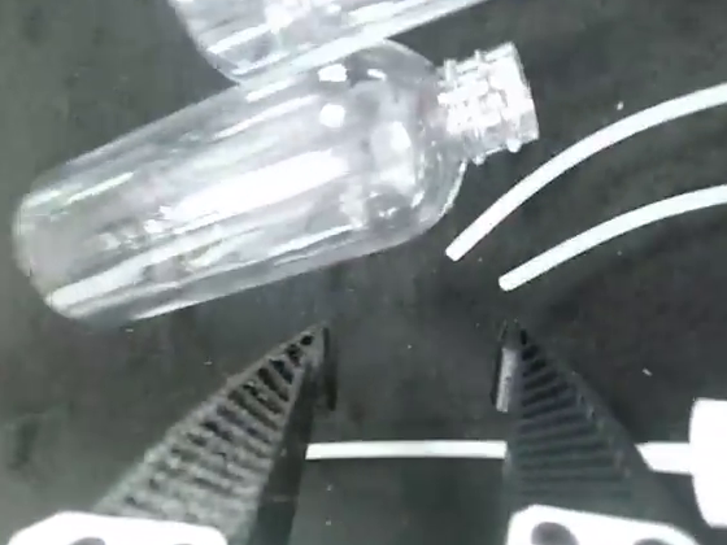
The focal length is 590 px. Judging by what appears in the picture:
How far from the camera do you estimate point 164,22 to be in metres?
0.179

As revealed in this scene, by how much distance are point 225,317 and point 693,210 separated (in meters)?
0.131

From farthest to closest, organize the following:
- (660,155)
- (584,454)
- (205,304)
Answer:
(205,304)
(660,155)
(584,454)

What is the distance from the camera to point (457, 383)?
0.157 m

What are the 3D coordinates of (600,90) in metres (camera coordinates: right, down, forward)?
(0.054, -0.042, 0.134)

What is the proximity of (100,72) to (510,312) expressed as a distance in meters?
0.149

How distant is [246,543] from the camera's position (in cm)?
8.1

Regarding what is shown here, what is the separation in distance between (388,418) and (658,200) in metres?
0.090

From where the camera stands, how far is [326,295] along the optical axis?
16.9 centimetres

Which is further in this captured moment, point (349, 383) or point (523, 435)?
point (349, 383)

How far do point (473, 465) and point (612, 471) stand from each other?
0.238 ft

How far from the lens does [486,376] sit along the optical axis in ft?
0.506

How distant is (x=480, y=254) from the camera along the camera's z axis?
0.496 feet

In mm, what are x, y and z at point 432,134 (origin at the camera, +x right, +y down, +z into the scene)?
(17, -34, 144)

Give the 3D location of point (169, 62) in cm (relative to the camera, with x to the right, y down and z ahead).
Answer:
(-5.9, -6.3, 17.9)

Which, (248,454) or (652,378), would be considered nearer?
(248,454)

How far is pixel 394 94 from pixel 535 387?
7.9 cm

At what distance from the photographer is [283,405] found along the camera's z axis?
0.107 meters

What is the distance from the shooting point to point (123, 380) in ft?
0.666

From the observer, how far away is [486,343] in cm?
15.3

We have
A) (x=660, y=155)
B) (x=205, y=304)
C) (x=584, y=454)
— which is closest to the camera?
(x=584, y=454)

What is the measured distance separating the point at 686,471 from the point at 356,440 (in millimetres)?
85

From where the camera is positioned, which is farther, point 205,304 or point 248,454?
point 205,304
